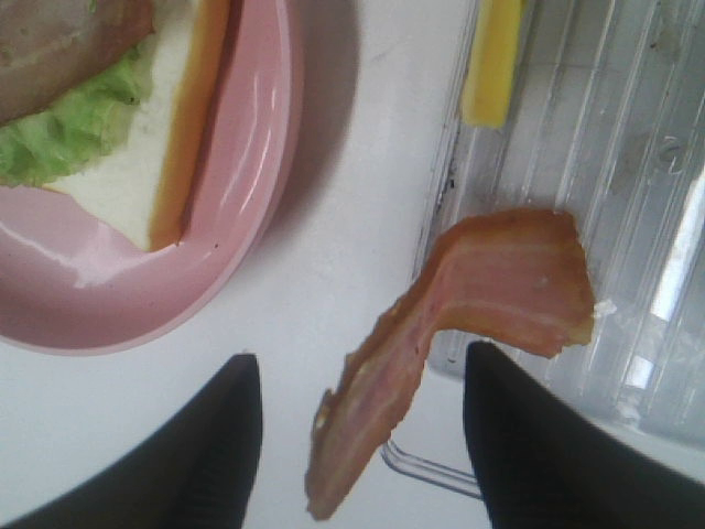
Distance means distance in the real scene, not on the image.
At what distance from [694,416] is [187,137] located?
7.73 inches

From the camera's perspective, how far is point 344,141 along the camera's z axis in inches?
7.68

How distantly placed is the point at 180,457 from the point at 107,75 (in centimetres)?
14.3

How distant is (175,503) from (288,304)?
149 millimetres

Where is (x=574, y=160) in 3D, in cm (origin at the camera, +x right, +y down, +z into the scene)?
(7.2, -2.7, 17.8)

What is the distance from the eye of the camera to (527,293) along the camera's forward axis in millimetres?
176

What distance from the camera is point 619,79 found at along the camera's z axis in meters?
0.170

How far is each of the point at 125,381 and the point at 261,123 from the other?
0.439 ft

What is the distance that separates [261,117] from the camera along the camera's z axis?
0.189 m

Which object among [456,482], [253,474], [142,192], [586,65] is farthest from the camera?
[456,482]

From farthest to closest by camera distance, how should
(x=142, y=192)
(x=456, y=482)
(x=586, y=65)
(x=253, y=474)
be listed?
(x=456, y=482), (x=142, y=192), (x=586, y=65), (x=253, y=474)

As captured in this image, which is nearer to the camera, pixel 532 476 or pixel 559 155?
pixel 532 476

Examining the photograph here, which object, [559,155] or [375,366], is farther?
[559,155]

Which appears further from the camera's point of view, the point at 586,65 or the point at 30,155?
the point at 30,155

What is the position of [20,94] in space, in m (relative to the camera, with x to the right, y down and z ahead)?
(-0.113, -0.051, 0.189)

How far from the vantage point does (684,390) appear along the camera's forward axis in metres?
0.185

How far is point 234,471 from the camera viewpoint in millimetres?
98

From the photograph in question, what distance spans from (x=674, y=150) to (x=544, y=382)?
88mm

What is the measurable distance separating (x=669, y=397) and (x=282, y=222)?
5.81 inches

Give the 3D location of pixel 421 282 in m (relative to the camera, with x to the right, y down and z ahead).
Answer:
(0.018, 0.010, 0.140)

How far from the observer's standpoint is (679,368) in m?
0.184

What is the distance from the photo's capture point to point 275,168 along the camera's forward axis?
0.552ft

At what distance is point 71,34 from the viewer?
17.6 centimetres
